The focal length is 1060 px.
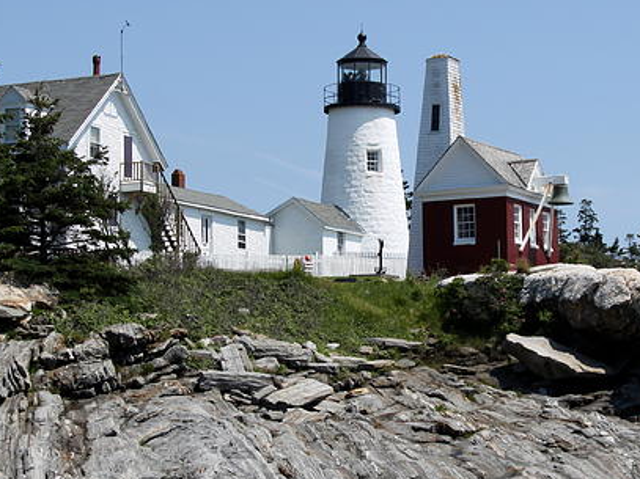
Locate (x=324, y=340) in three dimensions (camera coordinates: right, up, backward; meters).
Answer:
(0.14, -2.63, -27.85)

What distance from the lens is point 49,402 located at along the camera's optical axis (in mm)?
20557

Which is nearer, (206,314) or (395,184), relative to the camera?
(206,314)

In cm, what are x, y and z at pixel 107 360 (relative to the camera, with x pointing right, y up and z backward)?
(-446, -256, -2298)

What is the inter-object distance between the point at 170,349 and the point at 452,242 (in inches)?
722

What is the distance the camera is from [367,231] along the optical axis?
45333mm

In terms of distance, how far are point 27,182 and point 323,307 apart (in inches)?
342

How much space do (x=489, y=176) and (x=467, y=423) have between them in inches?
817

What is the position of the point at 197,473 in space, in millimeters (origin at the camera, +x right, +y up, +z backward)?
(-1824, -3517, -16184)

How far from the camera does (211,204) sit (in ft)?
137

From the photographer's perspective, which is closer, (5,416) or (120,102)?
(5,416)

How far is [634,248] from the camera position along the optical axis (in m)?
59.1

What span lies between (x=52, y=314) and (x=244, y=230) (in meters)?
18.6

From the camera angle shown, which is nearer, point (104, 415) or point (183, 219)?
point (104, 415)

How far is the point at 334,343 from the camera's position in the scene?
27.7m

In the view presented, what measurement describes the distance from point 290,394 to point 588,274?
9.59 meters

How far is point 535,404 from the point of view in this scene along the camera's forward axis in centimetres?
2263

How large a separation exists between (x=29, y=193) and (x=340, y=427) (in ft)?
41.3

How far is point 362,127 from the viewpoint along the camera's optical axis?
4513 cm

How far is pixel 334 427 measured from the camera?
19.2 metres

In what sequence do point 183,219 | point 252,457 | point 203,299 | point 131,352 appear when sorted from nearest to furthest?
point 252,457, point 131,352, point 203,299, point 183,219

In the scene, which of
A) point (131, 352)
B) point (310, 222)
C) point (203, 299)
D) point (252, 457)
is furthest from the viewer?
point (310, 222)

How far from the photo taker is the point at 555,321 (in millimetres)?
27853
